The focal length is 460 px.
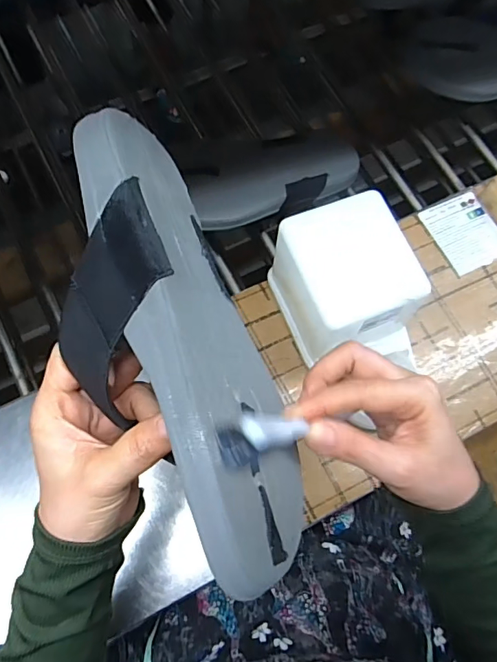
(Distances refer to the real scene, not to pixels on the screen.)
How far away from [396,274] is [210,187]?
21.2 centimetres

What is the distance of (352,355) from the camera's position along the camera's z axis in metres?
0.271

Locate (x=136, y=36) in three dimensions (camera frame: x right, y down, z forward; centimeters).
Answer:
(-25.9, -67.2, 114.0)

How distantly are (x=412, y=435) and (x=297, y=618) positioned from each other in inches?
9.01

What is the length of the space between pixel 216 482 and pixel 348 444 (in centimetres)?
8.6

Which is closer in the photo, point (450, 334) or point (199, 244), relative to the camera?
point (199, 244)

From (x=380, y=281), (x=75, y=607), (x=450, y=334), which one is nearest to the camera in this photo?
(x=75, y=607)

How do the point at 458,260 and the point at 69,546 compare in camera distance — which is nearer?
the point at 69,546

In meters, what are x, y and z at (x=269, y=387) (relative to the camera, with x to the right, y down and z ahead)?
(0.012, 0.035, 0.274)

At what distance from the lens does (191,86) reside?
1234 millimetres

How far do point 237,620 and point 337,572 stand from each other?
10.1cm

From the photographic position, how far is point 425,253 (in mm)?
511

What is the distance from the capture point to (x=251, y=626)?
38.3cm

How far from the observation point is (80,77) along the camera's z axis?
1.120 m

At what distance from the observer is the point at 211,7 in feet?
3.824

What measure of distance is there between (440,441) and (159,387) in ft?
0.509

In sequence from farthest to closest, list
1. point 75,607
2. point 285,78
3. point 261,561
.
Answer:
point 285,78 > point 75,607 > point 261,561

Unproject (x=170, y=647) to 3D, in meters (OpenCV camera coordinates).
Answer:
(-0.070, 0.285, 0.390)

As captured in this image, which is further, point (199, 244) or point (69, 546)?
point (199, 244)

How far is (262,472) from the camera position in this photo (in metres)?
0.220

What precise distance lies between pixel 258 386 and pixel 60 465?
0.113m

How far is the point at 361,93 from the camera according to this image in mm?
1227

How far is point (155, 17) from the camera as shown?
1132mm
